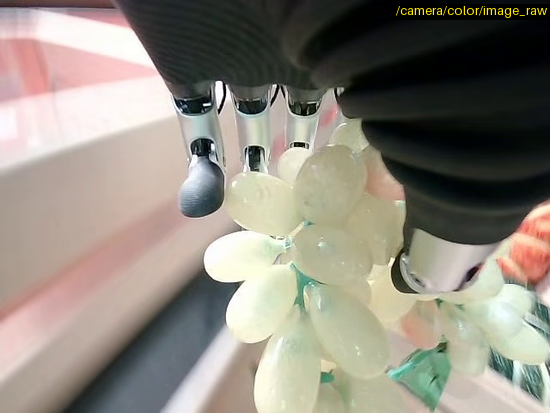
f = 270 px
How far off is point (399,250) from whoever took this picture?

~107 millimeters

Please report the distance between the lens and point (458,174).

~54 millimeters

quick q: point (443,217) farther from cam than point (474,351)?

No

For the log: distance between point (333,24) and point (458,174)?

~37 millimeters

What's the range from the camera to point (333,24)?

~48 millimeters

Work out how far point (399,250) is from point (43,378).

~221 millimeters

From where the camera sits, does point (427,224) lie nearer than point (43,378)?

Yes

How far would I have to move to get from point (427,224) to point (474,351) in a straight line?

~122 millimeters

